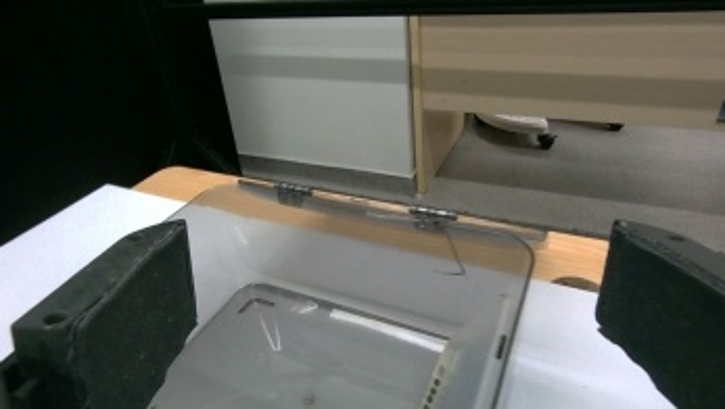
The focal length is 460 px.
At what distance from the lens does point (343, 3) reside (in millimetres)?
1032

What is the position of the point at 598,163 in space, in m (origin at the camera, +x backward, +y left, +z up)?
(-1.666, -0.860, 0.148)

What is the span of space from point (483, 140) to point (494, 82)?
60.6cm

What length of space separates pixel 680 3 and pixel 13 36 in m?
1.33

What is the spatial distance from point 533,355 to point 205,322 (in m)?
0.24

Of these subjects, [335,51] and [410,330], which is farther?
[335,51]

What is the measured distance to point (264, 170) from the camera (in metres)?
1.83

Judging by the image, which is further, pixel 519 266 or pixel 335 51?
pixel 335 51

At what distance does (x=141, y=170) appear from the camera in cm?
137.6

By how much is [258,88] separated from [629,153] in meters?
1.39

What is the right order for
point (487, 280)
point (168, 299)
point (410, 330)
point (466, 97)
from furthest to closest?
1. point (466, 97)
2. point (410, 330)
3. point (487, 280)
4. point (168, 299)

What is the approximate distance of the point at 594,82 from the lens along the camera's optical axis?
3.971ft

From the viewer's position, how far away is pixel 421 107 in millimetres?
1457

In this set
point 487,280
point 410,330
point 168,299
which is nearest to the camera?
point 168,299

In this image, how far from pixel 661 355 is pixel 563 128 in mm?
2046

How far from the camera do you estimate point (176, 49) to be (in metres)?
1.32

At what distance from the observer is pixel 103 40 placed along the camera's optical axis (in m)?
1.18

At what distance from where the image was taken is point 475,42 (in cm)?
128.0

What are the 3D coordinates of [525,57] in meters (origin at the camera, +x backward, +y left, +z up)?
(-1.246, -0.443, 0.401)

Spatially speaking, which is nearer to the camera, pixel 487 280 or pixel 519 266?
pixel 519 266

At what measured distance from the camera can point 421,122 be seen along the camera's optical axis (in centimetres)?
148.0

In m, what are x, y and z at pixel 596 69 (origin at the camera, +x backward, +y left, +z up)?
(-1.191, -0.608, 0.351)

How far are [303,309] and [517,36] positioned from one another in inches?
44.11
